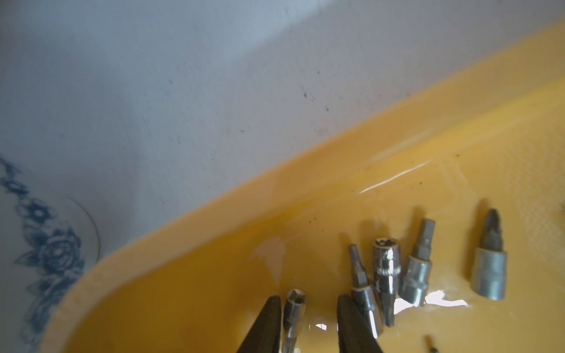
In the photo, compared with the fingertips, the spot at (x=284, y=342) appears lower.
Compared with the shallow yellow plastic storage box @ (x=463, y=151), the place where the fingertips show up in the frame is lower.
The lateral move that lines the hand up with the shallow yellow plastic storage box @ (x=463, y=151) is 0.073 m to the right.
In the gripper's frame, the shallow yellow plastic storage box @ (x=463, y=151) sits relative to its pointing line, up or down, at 0.062 m up.
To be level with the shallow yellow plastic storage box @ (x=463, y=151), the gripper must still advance 0.018 m.
